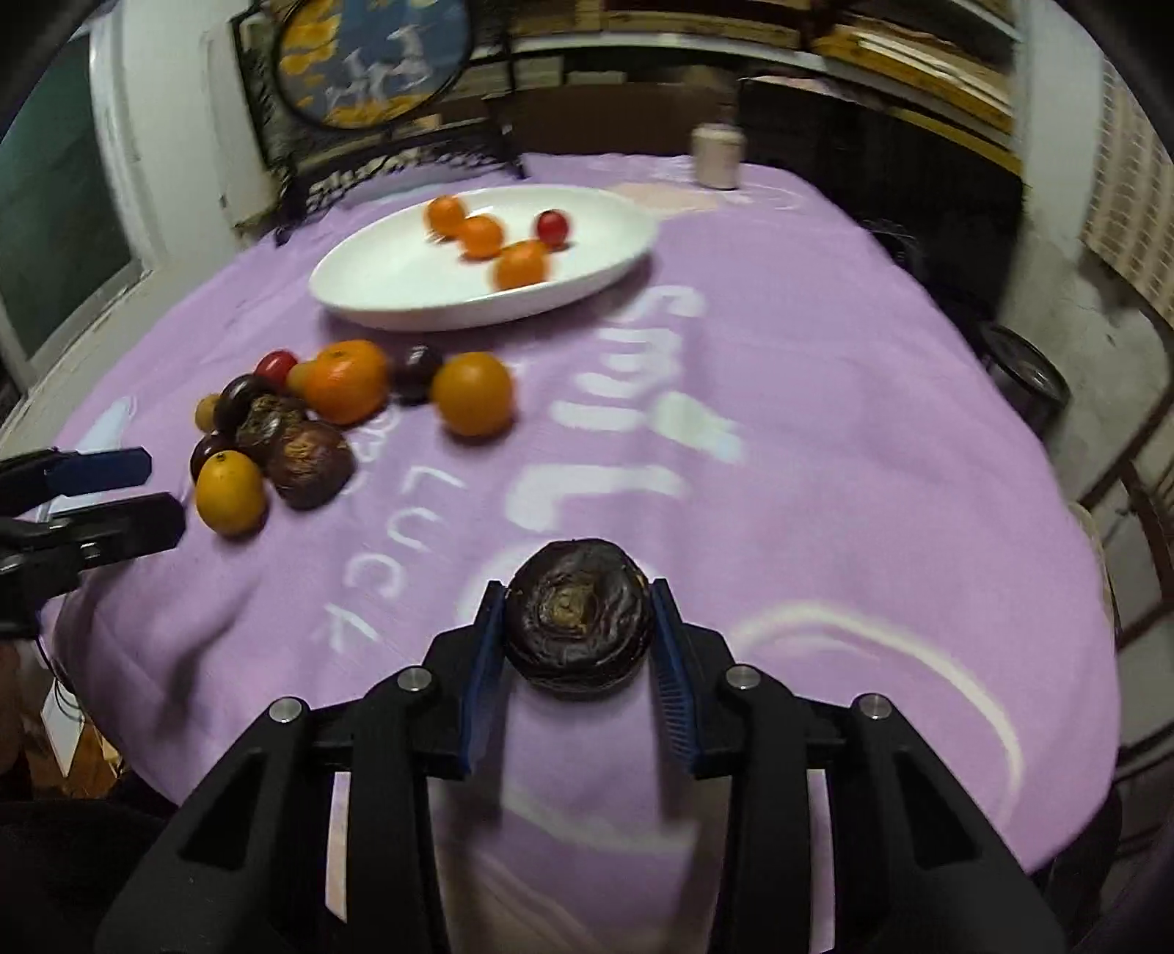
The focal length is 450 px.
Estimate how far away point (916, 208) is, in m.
1.35
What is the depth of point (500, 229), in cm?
29.9
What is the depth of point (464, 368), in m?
0.18
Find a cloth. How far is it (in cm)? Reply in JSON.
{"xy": [768, 415], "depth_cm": 19.0}
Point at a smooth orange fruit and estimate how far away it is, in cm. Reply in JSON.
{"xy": [475, 385], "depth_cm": 17.4}
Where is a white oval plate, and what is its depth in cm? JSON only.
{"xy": [397, 279], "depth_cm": 30.4}
